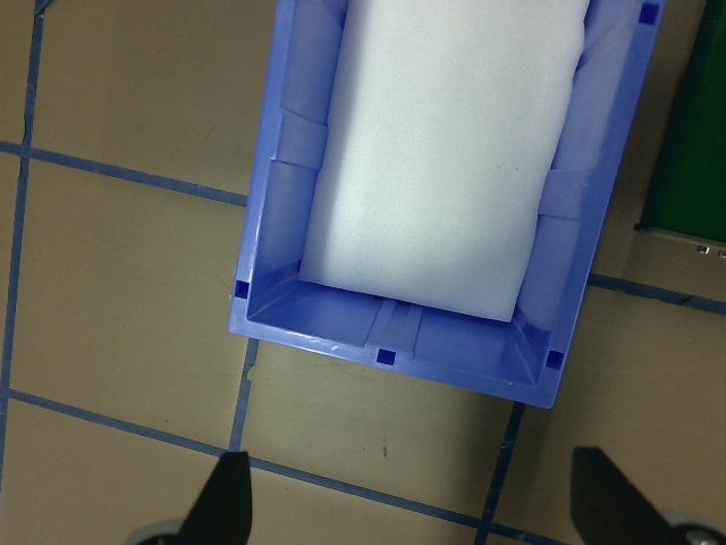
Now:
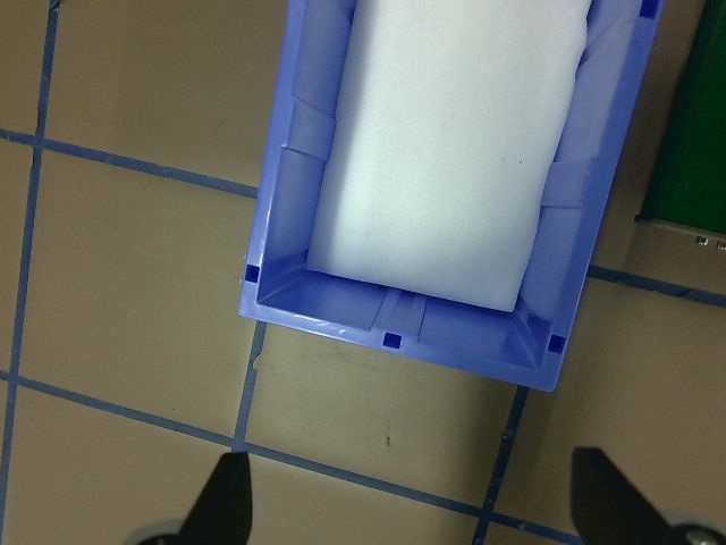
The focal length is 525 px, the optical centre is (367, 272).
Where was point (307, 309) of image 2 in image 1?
[299, 325]
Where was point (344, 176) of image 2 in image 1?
[337, 185]
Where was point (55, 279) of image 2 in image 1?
[44, 291]
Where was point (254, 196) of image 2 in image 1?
[245, 207]
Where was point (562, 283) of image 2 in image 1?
[560, 297]
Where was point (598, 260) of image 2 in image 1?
[597, 268]
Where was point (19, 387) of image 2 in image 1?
[10, 400]
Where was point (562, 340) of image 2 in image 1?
[560, 355]
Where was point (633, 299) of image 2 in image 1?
[633, 307]
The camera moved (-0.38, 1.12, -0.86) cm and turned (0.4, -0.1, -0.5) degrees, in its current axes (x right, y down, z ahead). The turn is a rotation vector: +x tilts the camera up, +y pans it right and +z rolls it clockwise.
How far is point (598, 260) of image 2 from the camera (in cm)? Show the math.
Match in image 1: (597, 268)
Lens distortion: small
Corrected for the turn = (597, 268) rotated by (-0.4, 0.1, 0.5) degrees = (598, 274)
Shift in y = 274 - 260 = 14 px
Pixels from centre = 274 - 272 = 2 px
Depth = (focal length * move down - pixels from centre * move ahead) / shift = (525 * 1.12 - 2 * (-0.86)) / 14 = (588 - (-1.72)) / 14 = 589.72 / 14 = 42.1 cm
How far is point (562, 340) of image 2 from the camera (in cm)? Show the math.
Match in image 1: (560, 355)
Lens distortion: small
Corrected for the turn = (560, 355) rotated by (-0.4, 0.1, 0.5) degrees = (561, 361)
Shift in y = 361 - 340 = 21 px
Pixels from centre = 361 - 272 = 89 px
Depth = (focal length * move down - pixels from centre * move ahead) / shift = (525 * 1.12 - 89 * (-0.86)) / 21 = (588 - (-76.54)) / 21 = 664.54 / 21 = 31.6 cm
